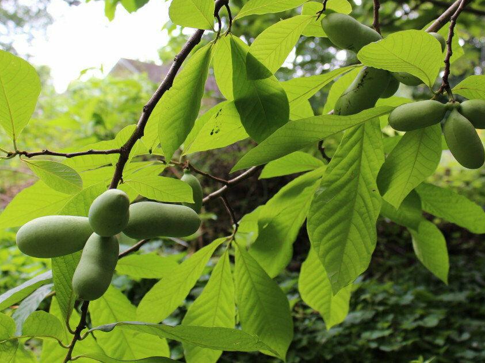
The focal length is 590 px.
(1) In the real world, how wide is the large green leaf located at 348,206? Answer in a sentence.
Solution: A grasp on the large green leaf located at 348,206 requires a jaw opening of about 7.9 cm.
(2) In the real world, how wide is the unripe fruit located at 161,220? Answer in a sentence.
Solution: The width across the unripe fruit located at 161,220 works out to 3.5 cm.
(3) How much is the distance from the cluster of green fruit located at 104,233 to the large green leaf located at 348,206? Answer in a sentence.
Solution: The estimated distance from the large green leaf located at 348,206 to the cluster of green fruit located at 104,233 is 28.4 cm.
